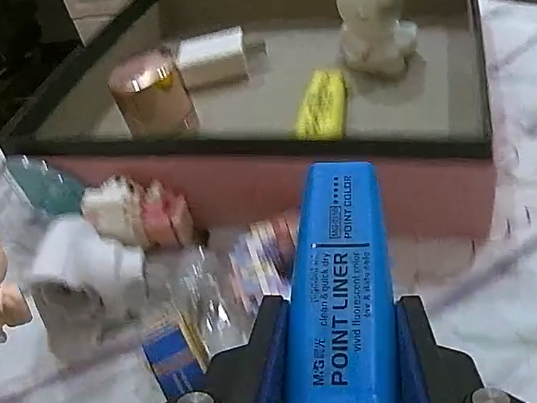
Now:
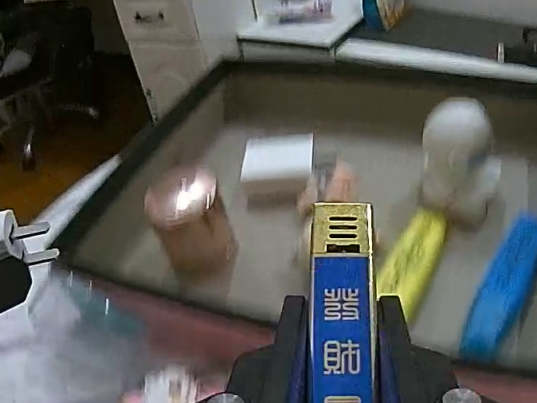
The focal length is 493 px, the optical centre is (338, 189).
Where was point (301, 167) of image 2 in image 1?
[234, 50]
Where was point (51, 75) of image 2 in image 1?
[2, 68]
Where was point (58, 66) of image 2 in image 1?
[8, 58]
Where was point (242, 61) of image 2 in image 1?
out of view
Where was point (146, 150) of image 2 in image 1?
[90, 58]
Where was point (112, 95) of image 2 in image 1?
hidden
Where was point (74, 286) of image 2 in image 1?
[27, 175]
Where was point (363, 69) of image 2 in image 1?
out of view
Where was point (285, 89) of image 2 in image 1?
out of view
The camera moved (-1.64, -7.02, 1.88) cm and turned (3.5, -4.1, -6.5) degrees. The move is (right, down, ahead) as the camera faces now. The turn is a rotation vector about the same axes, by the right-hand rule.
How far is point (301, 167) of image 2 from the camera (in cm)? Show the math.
Same point in image 1: (234, 50)
Lens distortion: too large to triangulate
Depth by eye ≈ 32.6 cm
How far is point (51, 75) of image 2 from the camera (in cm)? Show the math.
Same point in image 1: (2, 68)
Lens distortion: too large to triangulate
Depth by eye ≈ 164.2 cm
